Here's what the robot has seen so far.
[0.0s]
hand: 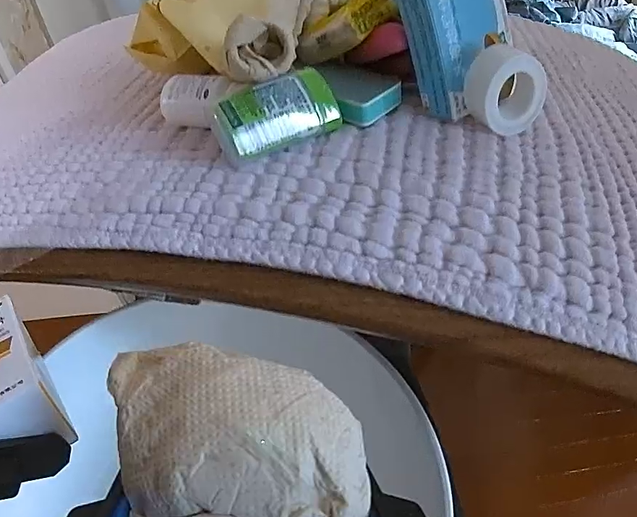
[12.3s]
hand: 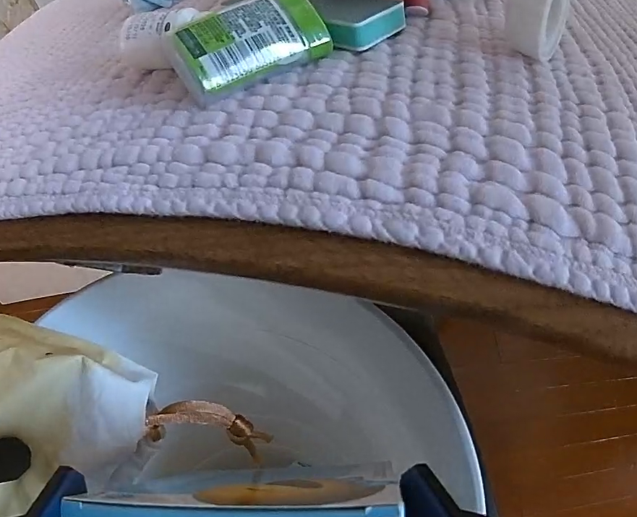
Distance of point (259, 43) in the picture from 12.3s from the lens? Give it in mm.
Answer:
168 mm
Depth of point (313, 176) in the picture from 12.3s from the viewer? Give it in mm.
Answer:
137 mm
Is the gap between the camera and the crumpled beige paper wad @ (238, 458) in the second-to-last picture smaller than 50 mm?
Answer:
no
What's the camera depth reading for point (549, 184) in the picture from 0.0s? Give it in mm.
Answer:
208 mm
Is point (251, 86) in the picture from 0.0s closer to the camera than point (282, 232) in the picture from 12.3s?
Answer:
no
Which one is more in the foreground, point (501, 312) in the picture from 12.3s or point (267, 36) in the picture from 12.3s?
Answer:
point (501, 312) in the picture from 12.3s
